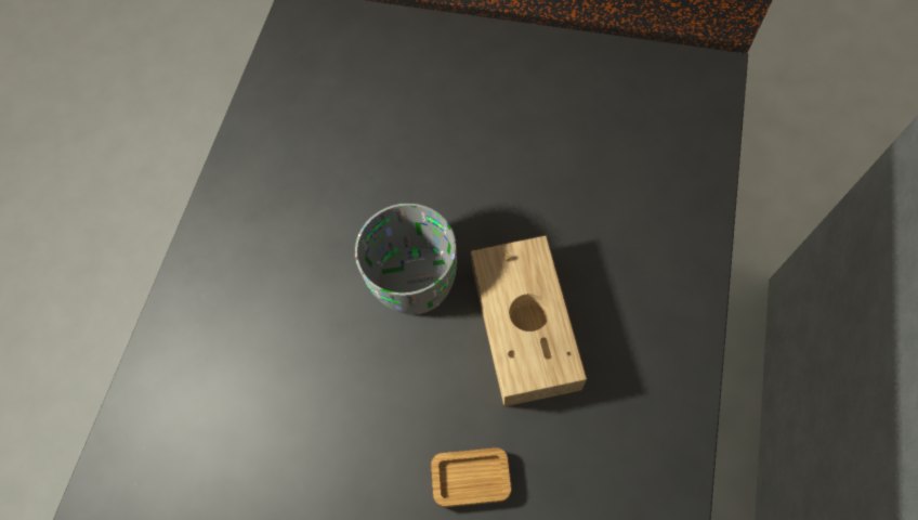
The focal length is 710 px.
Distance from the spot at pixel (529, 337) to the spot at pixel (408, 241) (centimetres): 21 cm
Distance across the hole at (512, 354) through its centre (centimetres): 1 cm
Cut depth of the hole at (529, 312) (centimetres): 4 cm
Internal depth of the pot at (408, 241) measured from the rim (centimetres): 9 cm
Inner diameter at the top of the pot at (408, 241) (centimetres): 11 cm
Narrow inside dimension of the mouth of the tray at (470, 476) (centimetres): 4 cm
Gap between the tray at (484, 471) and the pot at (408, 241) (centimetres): 17 cm
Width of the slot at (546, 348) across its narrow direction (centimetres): 1 cm
